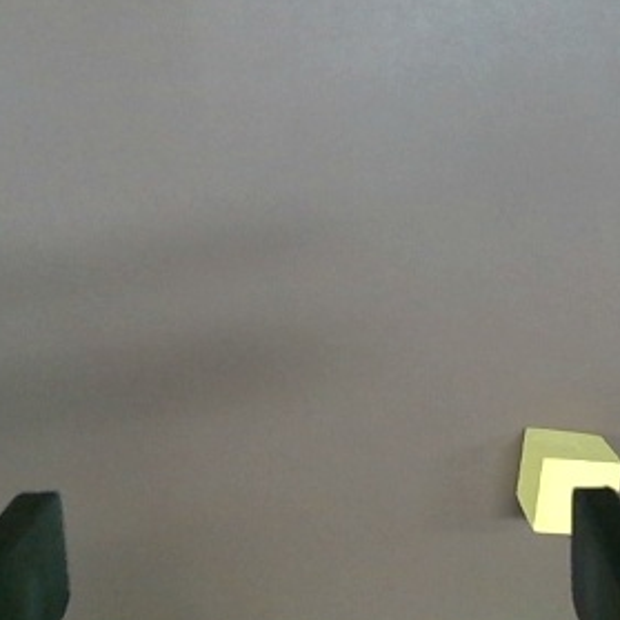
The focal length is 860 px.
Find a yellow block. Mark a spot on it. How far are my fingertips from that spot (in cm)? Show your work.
Where the fingertips would meet: at (319, 503), depth ≈ 16.4 cm
Yellow block: at (561, 463), depth ≈ 64.3 cm
Forward = object depth - fingertip depth = 64.3 - 16.4 = 47.9 cm
Right of the fingertips ≈ 14.9 cm
Down from the fingertips ≈ 14.5 cm
Distance = √(forward² + right² + down²) = √(47.9² + 14.9² + 14.5²) = 52.2 cm
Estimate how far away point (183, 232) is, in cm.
65.9
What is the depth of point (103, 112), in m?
0.645
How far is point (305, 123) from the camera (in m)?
0.653
